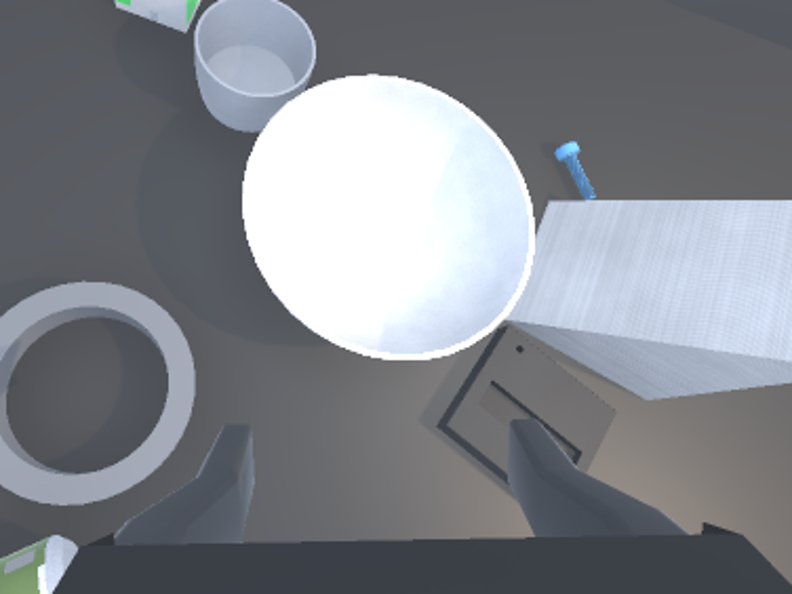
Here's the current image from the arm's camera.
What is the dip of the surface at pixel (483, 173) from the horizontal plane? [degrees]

65°

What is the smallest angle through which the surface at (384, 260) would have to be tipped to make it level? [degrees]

0°

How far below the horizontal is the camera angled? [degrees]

67°

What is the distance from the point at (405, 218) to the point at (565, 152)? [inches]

4.9 in

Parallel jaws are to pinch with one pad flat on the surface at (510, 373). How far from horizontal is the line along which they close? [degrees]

89°

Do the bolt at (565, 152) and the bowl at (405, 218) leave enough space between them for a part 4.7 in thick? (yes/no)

no

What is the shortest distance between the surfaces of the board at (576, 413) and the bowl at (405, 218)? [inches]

1.2 in

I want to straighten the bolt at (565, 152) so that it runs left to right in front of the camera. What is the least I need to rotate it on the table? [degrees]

68°

